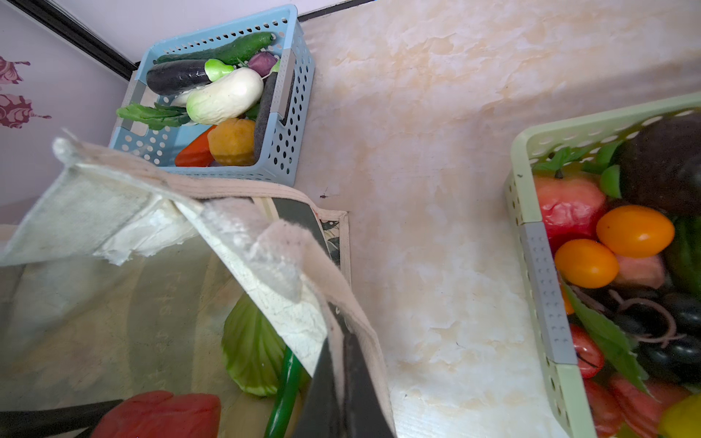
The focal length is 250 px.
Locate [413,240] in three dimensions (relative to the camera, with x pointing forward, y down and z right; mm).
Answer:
(268, 33, 79)

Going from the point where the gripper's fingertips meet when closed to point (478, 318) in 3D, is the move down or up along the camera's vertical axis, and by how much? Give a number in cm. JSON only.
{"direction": "down", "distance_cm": 4.6}

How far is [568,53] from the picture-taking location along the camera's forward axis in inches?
10.22

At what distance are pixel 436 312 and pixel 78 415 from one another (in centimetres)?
26.4

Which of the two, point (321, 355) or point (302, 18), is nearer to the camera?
point (321, 355)

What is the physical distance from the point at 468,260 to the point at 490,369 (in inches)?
3.54

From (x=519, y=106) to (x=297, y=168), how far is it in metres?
0.27

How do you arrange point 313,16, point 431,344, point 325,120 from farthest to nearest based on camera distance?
point 313,16
point 325,120
point 431,344

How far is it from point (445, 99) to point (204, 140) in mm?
344

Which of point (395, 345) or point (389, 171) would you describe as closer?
point (395, 345)

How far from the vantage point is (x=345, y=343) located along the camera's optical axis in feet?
0.28

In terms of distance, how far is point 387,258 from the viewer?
0.895 feet

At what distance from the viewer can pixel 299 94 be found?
0.33m

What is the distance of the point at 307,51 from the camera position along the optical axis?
1.151ft

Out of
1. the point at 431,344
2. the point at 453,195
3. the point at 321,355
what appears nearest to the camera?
the point at 321,355

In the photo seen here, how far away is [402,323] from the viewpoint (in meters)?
0.25

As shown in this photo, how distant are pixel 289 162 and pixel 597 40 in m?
0.36

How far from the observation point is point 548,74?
0.26 metres

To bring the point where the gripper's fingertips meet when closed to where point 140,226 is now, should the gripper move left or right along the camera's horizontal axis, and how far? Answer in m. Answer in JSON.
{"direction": "left", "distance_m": 0.097}

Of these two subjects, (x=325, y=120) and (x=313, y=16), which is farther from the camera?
(x=313, y=16)

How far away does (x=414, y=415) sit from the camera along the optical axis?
0.23 meters

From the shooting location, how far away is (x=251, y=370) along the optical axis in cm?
20.7

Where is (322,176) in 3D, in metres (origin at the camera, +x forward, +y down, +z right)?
(0.328, -0.040, -0.025)

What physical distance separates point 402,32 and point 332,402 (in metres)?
0.40

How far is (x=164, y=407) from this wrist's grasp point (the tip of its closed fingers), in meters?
0.13

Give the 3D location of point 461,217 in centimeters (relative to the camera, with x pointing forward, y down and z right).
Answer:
(25.7, 0.9, 12.6)

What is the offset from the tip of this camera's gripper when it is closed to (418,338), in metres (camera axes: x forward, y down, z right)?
(0.149, 0.071, 0.078)
